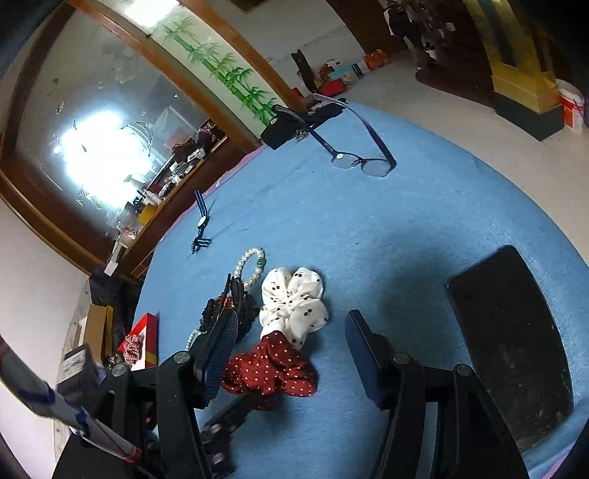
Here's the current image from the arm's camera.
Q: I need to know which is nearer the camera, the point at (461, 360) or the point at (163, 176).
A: The point at (461, 360) is in front.
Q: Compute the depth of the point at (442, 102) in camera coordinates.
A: It's about 1378 mm away.
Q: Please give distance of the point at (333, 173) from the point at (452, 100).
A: It comes to 2153 mm.
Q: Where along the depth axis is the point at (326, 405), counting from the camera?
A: Close to 167 mm.
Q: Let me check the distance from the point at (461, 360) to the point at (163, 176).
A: Best guess: 1245 mm.
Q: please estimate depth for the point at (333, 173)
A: Close to 352 mm.
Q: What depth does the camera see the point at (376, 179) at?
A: Its depth is about 282 mm.
